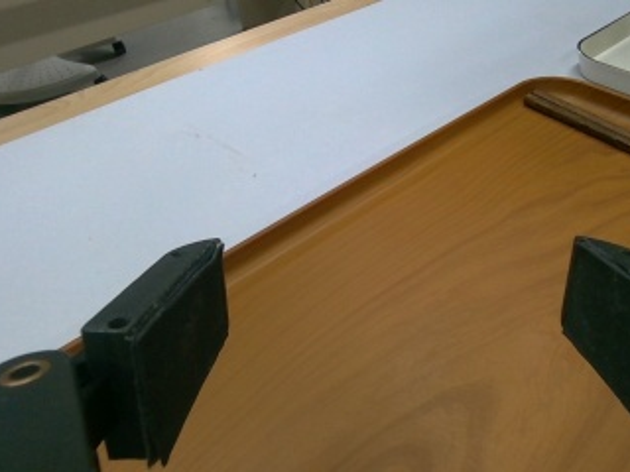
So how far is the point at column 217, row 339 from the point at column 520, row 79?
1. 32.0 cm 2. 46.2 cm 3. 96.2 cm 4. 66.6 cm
1
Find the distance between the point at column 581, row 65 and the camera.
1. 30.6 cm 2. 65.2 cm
1
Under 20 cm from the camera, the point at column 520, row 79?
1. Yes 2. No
2
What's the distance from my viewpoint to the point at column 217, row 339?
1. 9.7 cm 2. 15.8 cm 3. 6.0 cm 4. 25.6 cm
1
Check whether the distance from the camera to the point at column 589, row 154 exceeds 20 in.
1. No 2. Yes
1
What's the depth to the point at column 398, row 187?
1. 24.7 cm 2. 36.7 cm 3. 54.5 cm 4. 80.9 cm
1
